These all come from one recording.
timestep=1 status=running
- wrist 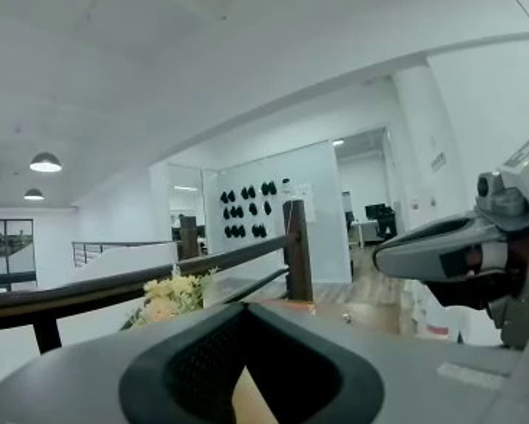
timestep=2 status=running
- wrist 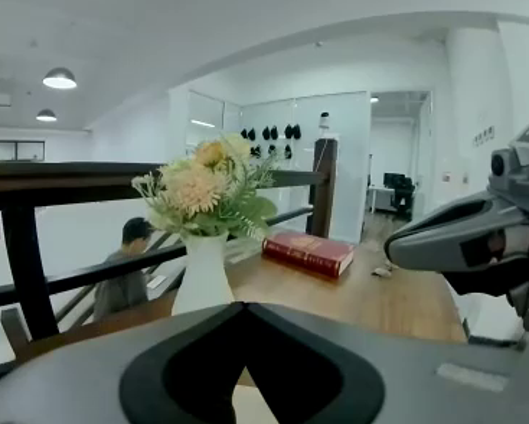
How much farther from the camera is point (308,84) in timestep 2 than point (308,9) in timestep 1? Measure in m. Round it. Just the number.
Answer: 1.8
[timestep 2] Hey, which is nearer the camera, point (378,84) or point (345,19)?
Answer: point (345,19)
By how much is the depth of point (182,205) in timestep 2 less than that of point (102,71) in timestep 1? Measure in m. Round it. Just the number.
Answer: 2.1
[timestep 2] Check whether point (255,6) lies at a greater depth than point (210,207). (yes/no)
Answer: yes
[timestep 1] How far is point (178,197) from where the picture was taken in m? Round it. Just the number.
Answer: 4.0
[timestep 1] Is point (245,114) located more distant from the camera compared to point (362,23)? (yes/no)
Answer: yes
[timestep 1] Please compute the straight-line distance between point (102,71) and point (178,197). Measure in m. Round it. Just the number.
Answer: 2.5
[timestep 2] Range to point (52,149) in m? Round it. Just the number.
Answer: 3.7
